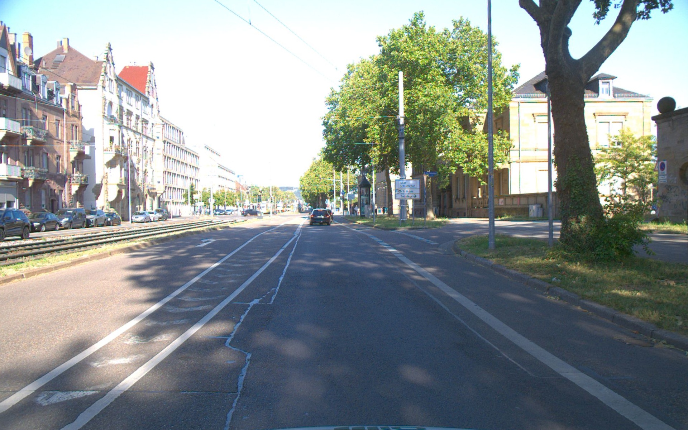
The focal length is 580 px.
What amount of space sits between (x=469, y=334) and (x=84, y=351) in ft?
14.8

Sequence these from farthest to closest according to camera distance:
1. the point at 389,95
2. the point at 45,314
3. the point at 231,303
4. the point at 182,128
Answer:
the point at 389,95, the point at 182,128, the point at 231,303, the point at 45,314

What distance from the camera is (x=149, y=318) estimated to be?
788 cm

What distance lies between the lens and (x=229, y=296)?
987cm

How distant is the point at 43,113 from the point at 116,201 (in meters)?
21.4

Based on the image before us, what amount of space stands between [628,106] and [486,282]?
144 feet

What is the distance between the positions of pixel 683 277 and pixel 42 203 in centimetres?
5690

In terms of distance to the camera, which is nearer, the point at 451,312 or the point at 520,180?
the point at 451,312

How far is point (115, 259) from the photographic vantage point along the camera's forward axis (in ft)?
52.6

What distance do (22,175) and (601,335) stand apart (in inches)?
2144

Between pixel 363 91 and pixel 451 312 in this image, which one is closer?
pixel 451 312

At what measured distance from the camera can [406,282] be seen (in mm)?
12013

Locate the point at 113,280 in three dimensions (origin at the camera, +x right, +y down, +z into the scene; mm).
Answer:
(-4842, 1349, 11873)

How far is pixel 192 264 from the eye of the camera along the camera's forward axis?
49.0ft

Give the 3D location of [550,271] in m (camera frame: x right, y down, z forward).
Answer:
(4.29, 1.23, 12.37)

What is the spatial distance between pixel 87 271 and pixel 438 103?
31.0 meters

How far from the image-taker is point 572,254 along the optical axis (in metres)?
12.8

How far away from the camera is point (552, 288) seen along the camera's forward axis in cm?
1088

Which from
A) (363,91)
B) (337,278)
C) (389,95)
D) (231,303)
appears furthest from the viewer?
(363,91)

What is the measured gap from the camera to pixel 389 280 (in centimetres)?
1230

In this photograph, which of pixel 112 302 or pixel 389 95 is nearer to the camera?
pixel 112 302

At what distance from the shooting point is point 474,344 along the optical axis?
22.7 ft

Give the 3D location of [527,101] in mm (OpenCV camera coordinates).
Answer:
(14928, -8767, 48511)
